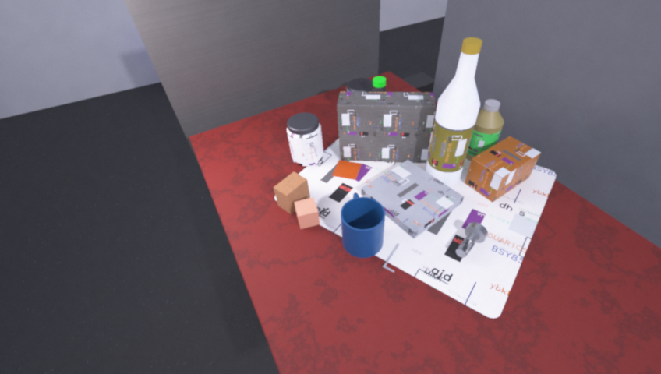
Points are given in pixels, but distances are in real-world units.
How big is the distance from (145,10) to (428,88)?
67.11 inches

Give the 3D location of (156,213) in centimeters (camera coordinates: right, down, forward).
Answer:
(-92.7, 14.3, 180.0)

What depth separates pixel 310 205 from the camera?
677mm

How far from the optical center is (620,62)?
0.741 metres

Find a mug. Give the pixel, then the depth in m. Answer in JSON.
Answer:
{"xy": [362, 218], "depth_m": 0.666}

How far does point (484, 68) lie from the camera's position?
1.067 m

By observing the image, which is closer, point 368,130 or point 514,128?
point 368,130

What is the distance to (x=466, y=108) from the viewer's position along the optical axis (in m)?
0.611

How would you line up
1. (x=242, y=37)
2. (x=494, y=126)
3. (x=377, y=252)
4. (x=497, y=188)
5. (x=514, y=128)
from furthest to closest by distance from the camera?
1. (x=514, y=128)
2. (x=242, y=37)
3. (x=494, y=126)
4. (x=497, y=188)
5. (x=377, y=252)

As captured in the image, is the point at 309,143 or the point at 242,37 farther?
the point at 242,37

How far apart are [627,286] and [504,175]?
0.258 metres

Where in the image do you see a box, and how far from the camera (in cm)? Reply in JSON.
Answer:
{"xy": [412, 197], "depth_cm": 70.0}

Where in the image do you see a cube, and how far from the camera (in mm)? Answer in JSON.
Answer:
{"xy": [307, 213], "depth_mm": 663}

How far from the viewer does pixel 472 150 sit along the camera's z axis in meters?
0.777

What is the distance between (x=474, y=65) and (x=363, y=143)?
0.289 meters

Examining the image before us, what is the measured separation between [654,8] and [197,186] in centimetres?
191.4

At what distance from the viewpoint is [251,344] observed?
1284 millimetres

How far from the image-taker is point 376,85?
0.788 m

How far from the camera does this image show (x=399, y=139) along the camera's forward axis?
764mm

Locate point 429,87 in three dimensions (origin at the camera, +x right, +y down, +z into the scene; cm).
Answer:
(61.9, -62.4, 212.3)
